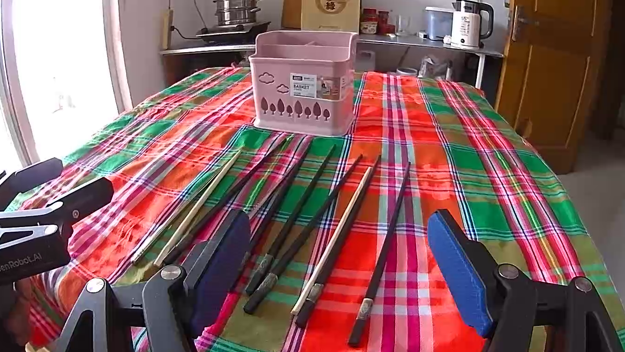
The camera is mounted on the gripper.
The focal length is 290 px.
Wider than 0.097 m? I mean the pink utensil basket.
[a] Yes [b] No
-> [a]
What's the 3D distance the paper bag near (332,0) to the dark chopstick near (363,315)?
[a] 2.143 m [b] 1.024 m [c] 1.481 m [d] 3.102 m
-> [c]
